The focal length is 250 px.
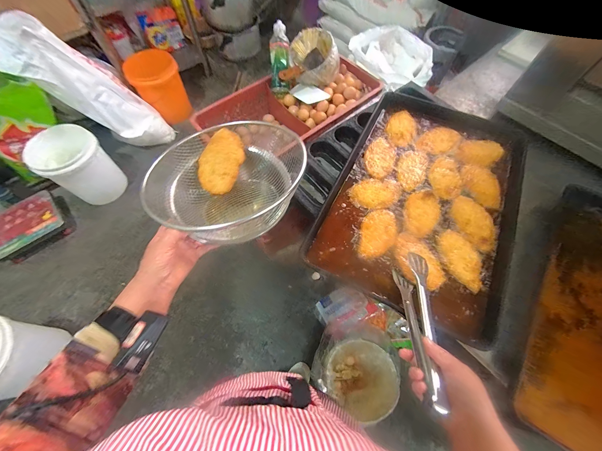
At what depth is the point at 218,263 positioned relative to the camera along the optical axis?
4.572 ft

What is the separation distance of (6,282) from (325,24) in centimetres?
251.0

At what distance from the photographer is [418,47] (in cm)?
107.0

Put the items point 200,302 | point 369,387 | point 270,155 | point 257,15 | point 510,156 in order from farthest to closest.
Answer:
point 257,15 > point 200,302 > point 369,387 > point 510,156 > point 270,155

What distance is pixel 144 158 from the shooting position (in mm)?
1878

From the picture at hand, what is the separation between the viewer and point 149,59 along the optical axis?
1.63 m

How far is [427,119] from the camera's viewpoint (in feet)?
2.47

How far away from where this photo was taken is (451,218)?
0.60 metres

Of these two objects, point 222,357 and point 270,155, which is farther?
point 222,357

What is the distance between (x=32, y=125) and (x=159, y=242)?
1536mm

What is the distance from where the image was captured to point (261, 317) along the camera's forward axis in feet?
4.13

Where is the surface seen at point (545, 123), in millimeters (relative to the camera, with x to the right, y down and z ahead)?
(738, -307, 768)

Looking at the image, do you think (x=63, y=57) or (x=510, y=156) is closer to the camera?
(x=510, y=156)

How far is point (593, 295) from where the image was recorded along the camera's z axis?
1.899ft

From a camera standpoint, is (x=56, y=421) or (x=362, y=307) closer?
(x=56, y=421)

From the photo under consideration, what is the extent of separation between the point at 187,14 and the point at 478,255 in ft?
7.93

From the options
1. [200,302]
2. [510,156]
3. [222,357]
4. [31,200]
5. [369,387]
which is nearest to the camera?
[510,156]

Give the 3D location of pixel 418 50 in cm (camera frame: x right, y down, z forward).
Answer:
(49.7, -73.9, 107.7)

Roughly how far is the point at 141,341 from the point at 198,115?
756mm

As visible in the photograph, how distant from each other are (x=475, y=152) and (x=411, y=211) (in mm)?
280

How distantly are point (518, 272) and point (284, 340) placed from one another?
0.97m

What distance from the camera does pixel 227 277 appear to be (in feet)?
4.49

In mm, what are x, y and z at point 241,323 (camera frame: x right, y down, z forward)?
(-295, 491, 1259)
